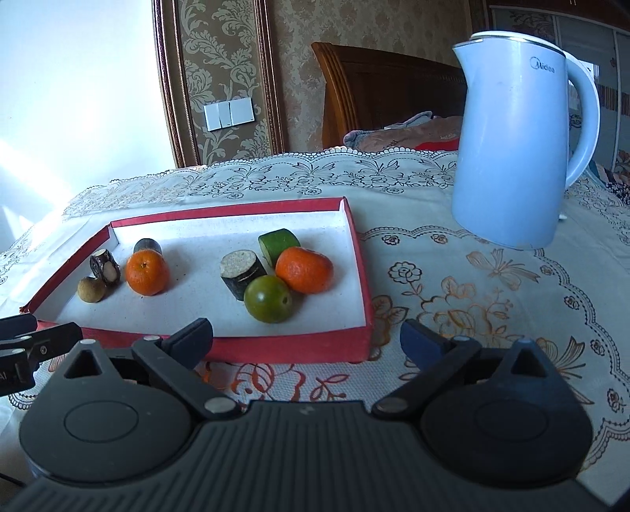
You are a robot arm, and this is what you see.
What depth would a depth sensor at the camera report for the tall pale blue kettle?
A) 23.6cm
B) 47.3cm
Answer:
A
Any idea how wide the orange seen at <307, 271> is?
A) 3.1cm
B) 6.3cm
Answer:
A
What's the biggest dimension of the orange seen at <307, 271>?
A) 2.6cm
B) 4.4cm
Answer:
B
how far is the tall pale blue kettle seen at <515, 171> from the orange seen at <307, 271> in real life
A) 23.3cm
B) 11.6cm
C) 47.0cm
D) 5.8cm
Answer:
A
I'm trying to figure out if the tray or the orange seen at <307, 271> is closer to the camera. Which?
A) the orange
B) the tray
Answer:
A
